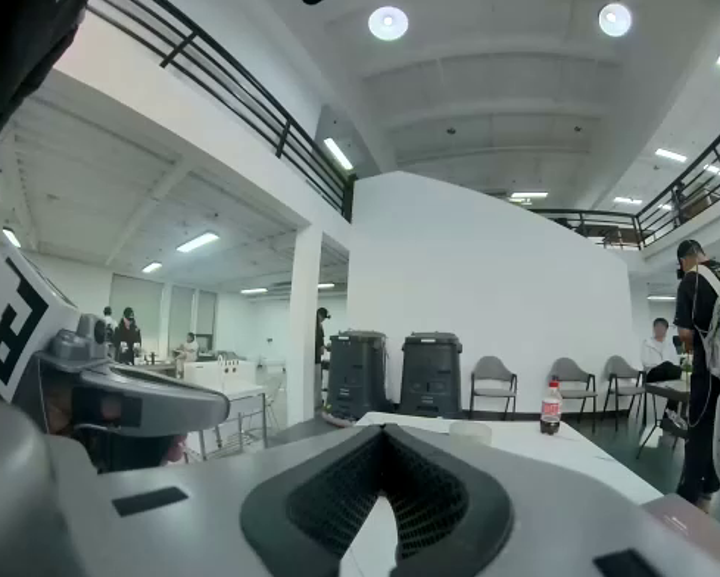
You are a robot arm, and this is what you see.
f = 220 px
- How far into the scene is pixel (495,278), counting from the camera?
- 2.46 metres from the camera.
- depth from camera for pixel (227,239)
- Somewhere near 3.47 metres.
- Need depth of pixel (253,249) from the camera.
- It's about 3.91 metres away.
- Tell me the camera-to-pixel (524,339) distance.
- Depth: 2.16 metres.
